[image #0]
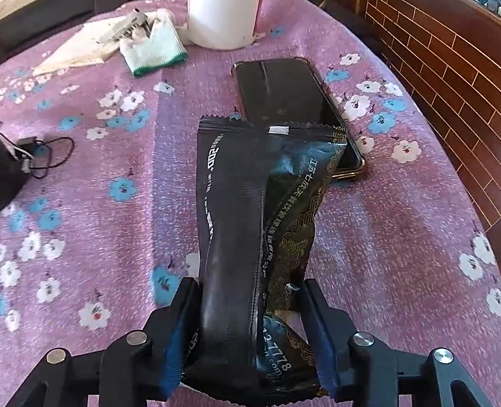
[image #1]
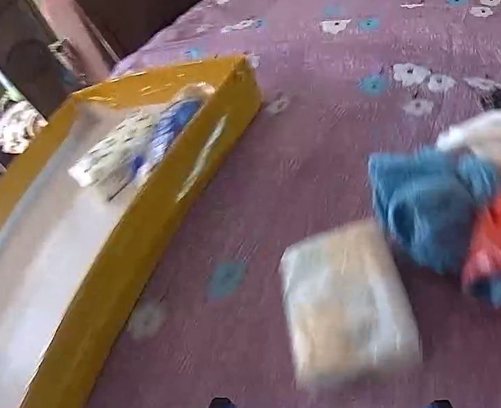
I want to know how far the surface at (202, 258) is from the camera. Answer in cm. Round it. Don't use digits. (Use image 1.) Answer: Twenty-four centimetres
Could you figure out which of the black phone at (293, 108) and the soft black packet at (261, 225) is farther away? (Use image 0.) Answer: The black phone
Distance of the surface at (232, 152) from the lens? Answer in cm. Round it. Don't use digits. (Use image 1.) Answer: Twenty-nine centimetres
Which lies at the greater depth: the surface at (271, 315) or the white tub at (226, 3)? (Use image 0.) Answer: The white tub at (226, 3)
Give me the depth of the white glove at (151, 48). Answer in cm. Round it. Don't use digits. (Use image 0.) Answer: Twenty-six centimetres
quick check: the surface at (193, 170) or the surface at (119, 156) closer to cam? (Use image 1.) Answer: The surface at (193, 170)
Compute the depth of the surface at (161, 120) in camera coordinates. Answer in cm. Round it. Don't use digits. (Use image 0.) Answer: Twenty-one centimetres
